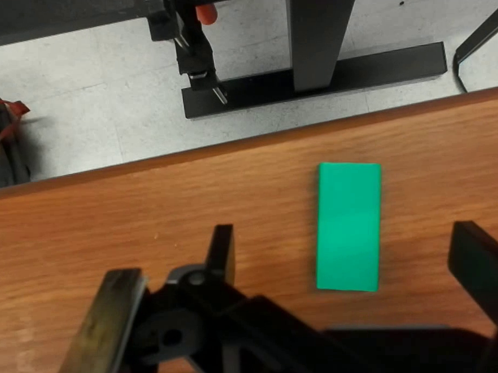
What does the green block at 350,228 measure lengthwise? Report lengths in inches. 2.6 in.
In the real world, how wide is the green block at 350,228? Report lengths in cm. 3.1 cm.
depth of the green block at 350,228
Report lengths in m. 0.202 m.
